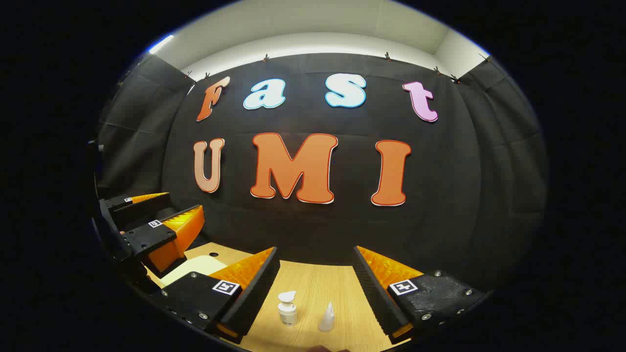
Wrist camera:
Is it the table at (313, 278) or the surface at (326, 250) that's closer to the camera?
the table at (313, 278)
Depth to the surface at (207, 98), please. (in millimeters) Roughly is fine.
642 millimeters
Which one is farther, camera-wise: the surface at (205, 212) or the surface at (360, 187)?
the surface at (205, 212)
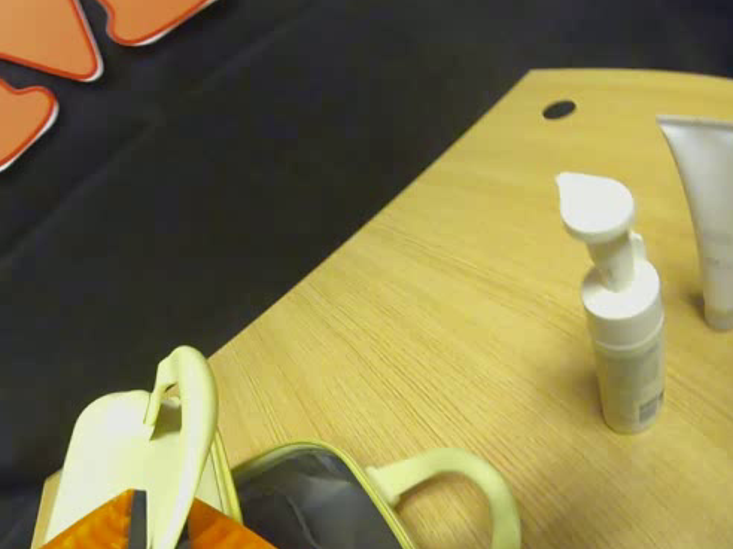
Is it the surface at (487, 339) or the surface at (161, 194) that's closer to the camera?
the surface at (487, 339)
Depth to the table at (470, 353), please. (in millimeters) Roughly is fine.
441 millimeters
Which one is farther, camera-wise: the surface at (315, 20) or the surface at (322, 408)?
the surface at (315, 20)
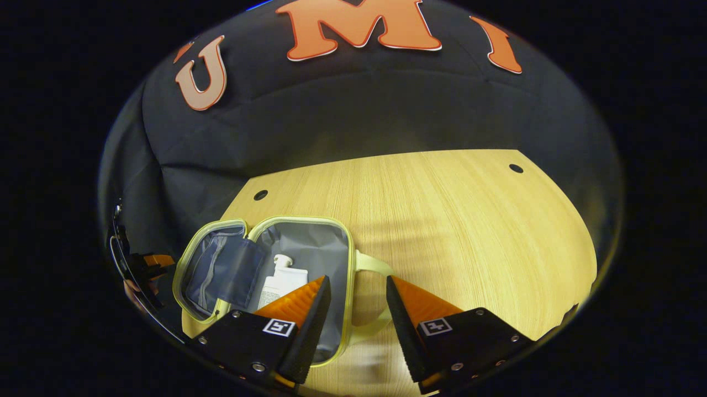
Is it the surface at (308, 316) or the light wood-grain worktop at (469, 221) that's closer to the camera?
the surface at (308, 316)
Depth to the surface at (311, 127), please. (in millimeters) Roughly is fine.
405 millimeters
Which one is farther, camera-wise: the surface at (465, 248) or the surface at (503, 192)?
the surface at (503, 192)
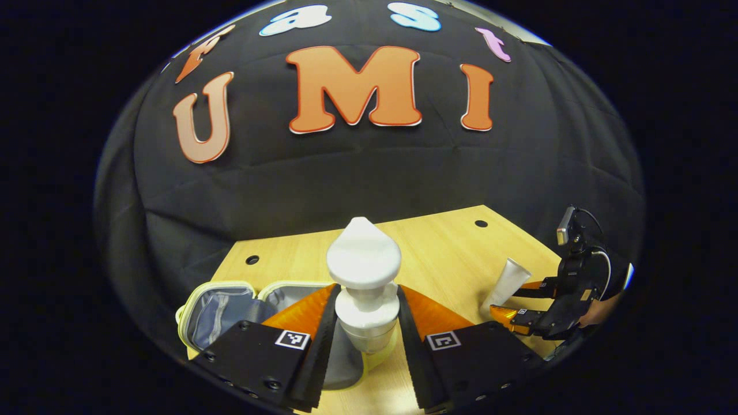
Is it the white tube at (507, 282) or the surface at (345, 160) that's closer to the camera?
the white tube at (507, 282)
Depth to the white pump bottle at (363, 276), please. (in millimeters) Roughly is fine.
81 millimeters
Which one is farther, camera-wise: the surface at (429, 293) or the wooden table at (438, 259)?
the wooden table at (438, 259)
